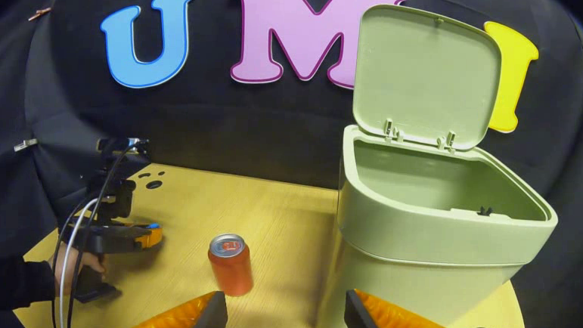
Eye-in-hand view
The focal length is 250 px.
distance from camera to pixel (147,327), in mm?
It's about 73 mm away.

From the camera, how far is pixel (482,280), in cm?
Close to 13.2 cm.

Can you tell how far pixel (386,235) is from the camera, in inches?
Roughly 5.3 in.

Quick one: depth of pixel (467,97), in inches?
Roughly 9.3 in from the viewpoint.

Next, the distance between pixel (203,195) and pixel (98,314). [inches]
Roughly 17.9 in in a straight line.

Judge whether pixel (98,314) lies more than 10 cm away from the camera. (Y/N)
Y

